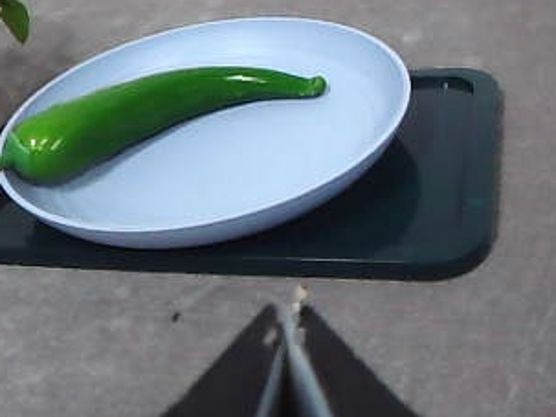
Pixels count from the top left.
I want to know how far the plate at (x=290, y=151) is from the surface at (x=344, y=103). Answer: A string stretched from the plate at (x=290, y=151) to the surface at (x=344, y=103) would measure 4.4 cm.
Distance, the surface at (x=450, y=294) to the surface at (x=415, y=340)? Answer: Taking depth into account, the surface at (x=450, y=294) and the surface at (x=415, y=340) are 2.6 cm apart.
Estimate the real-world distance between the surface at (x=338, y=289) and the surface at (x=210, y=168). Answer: Between the surface at (x=338, y=289) and the surface at (x=210, y=168), the distance is 10.6 cm.
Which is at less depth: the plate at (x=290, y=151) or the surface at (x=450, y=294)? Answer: Of the plate at (x=290, y=151) and the surface at (x=450, y=294), nearest the camera position is the surface at (x=450, y=294).
